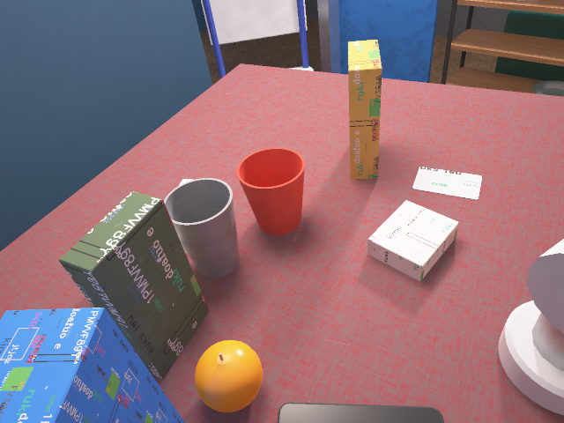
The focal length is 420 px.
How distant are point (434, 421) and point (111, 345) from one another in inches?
10.84

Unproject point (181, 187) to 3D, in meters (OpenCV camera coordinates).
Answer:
(-0.118, -0.028, 0.485)

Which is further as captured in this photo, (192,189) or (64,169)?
(64,169)

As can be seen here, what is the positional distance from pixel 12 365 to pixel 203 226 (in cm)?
24.7

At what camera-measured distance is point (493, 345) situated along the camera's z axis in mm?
403

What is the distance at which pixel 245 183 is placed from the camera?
1.619 feet

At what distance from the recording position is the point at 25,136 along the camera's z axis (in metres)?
0.700

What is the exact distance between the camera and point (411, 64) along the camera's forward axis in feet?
7.071

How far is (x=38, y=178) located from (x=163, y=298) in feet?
1.619

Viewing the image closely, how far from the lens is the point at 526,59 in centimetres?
155.9

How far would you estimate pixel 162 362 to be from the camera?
412 millimetres

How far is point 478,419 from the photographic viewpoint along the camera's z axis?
0.356 m

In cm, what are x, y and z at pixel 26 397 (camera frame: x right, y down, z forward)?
(-11.5, 8.4, 18.8)

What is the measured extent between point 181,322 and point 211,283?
0.083 metres

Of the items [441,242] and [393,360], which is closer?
[393,360]

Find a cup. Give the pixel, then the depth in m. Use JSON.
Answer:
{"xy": [209, 234], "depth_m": 0.449}

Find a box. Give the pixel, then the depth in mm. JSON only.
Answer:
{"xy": [364, 107], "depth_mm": 537}

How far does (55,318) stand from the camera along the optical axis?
219mm

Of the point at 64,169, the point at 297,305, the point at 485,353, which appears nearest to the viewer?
the point at 485,353

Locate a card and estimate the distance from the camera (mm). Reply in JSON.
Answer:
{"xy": [448, 182], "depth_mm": 585}
